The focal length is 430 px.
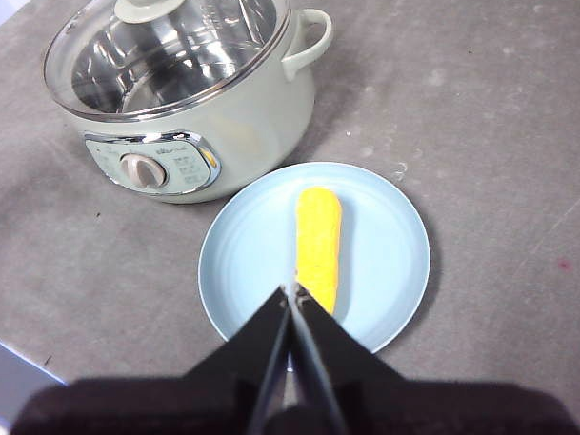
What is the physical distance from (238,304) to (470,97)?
323 millimetres

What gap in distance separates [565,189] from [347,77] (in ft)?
0.864

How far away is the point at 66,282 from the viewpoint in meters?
0.435

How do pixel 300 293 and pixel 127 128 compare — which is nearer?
pixel 300 293

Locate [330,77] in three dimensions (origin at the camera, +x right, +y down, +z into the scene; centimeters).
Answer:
(4.9, -17.0, 52.0)

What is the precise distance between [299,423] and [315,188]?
306 millimetres

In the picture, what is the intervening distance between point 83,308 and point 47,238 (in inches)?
4.30

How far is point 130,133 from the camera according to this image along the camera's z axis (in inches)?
13.83

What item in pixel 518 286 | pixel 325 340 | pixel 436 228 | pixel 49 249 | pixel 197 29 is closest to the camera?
pixel 325 340

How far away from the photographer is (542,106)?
16.94 inches

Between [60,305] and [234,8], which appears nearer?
[60,305]

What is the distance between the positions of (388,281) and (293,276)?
82mm

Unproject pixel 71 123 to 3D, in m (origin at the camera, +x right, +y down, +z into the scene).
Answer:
(-0.193, -0.083, 0.381)

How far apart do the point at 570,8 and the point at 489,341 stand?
1.378ft

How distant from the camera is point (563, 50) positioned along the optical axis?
0.463 metres

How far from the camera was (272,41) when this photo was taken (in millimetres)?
357

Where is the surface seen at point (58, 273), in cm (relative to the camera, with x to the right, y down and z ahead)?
(-23.6, 5.7, 44.3)

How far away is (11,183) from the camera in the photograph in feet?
1.745

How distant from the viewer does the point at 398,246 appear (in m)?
0.375

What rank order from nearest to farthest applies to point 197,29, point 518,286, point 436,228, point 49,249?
point 518,286 → point 436,228 → point 49,249 → point 197,29

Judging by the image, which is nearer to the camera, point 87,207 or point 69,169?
point 87,207

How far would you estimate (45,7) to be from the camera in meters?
0.773

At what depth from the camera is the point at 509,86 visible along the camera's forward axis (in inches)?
17.85
